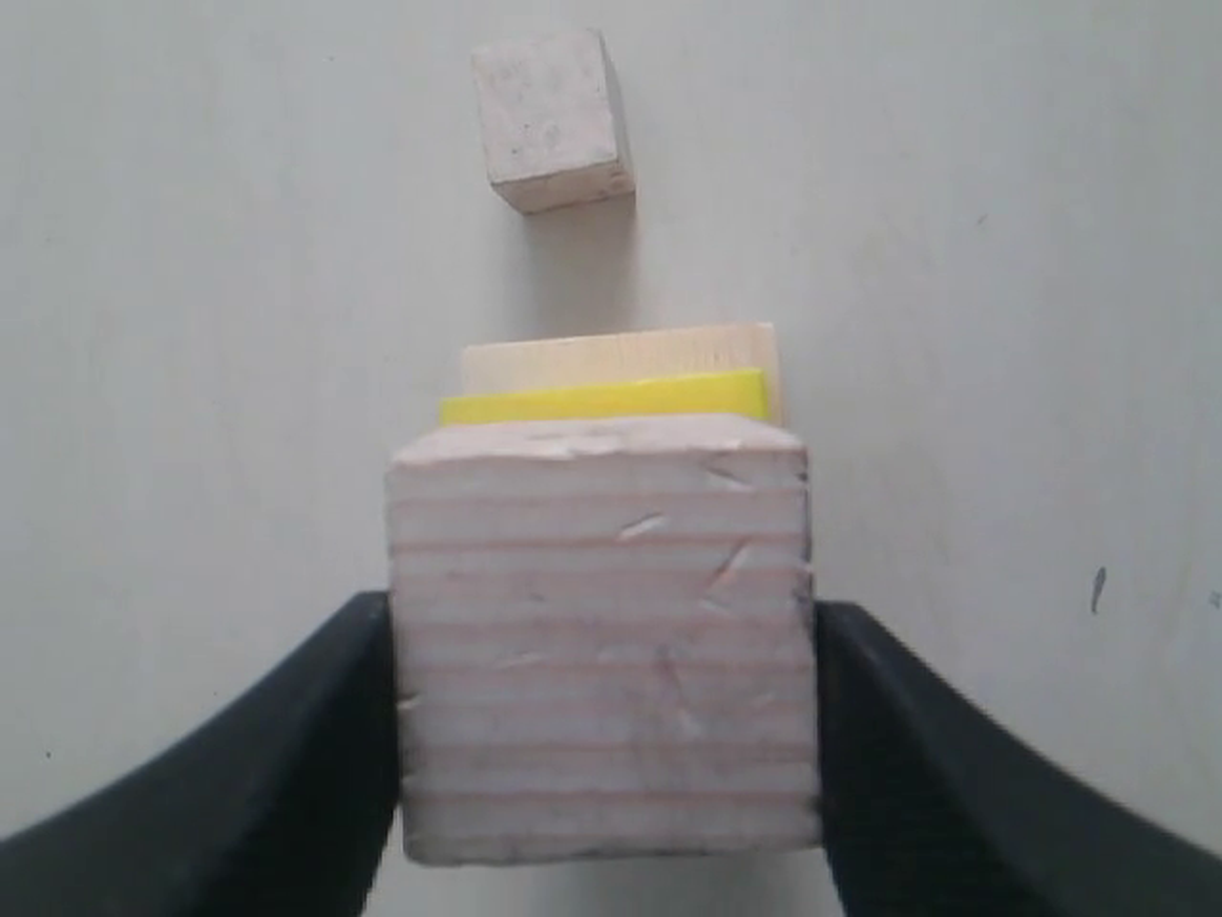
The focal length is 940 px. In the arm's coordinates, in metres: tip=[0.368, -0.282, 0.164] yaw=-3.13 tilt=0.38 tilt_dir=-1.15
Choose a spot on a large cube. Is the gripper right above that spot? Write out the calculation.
Large cube: at (600, 577)
Where the gripper would land: (620, 666)
Offset right in the image ≈ -0.002 m
Offset up in the image ≈ 0.013 m
Image right, in the arm's axes = (cos(yaw), sin(yaw)) = (cos(-3.13), sin(-3.13)) = (-1.000, -0.012)
Image up, in the arm's axes = (-sin(yaw), cos(yaw)) = (0.012, -1.000)
Move = offset right * image right + offset up * image up = -0.002 * (-1.000, -0.012) + 0.013 * (0.012, -1.000) = (0.002, -0.013) m
Goal = tip + move = (0.368, -0.282) + (0.002, -0.013) = (0.370, -0.295) m
Length of the move = sqrt(0.002^2 + (-0.013)^2) = 0.013 m
Lined up (within 0.02 m)? 0.013 < 0.02, so yes
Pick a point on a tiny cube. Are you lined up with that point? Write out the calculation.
Tiny cube: at (548, 100)
Where the gripper would land: (620, 666)
Offset right in the image ≈ -0.043 m
Offset up in the image ≈ 0.122 m
Image right, in the arm's axes = (cos(yaw), sin(yaw)) = (cos(-3.13), sin(-3.13)) = (-1.000, -0.012)
Image up, in the arm's axes = (-sin(yaw), cos(yaw)) = (0.012, -1.000)
Move = offset right * image right + offset up * image up = -0.043 * (-1.000, -0.012) + 0.122 * (0.012, -1.000) = (0.044, -0.121) m
Goal = tip + move = (0.368, -0.282) + (0.044, -0.121) = (0.412, -0.403) m
Length of the move = sqrt(0.044^2 + (-0.121)^2) = 0.129 m
Lined up (within 0.02 m)? 0.129 >= 0.02, so no
